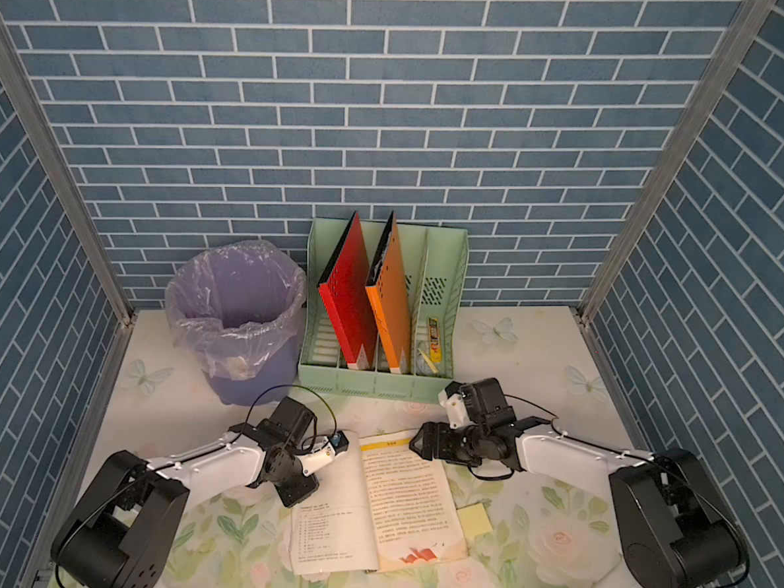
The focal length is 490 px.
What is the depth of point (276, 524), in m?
0.884
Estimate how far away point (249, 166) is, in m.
0.966
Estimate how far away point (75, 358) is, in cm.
104.9
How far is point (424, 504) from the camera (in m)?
0.897
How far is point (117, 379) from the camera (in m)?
1.106
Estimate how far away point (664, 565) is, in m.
0.460
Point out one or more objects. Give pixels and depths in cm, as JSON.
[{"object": "orange folder", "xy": [385, 283], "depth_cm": 87.9}, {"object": "red folder", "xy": [347, 290], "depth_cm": 87.3}, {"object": "pens in organizer", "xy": [435, 355], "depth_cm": 112.8}, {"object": "purple trash bin", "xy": [235, 310], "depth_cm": 104.0}]
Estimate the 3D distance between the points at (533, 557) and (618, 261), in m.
0.717
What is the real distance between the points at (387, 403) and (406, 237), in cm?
36.2
